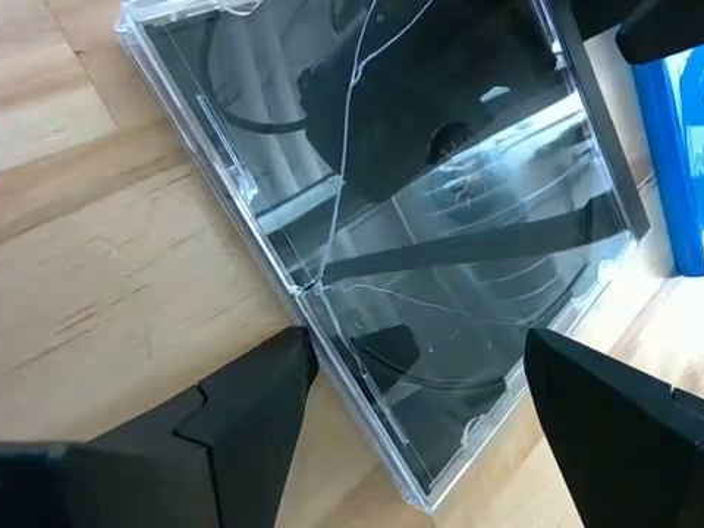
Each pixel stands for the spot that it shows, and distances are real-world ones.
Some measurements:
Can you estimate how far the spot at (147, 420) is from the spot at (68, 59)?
2.4 inches.

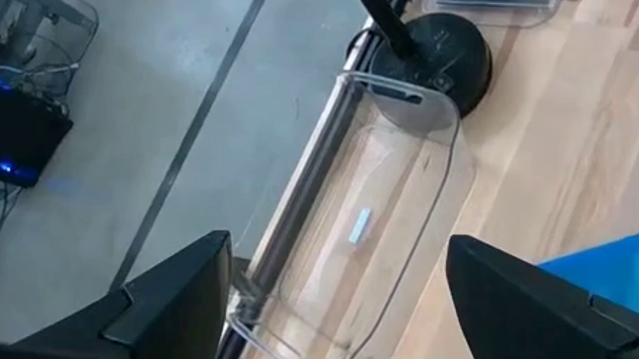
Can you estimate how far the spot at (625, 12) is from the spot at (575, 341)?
18.8 inches.

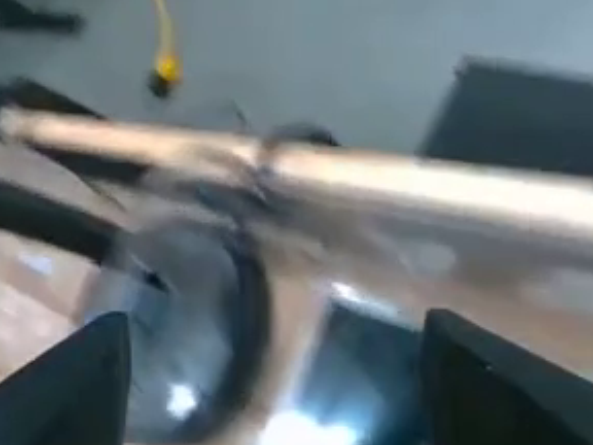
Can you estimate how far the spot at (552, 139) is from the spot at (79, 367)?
26.5 inches.

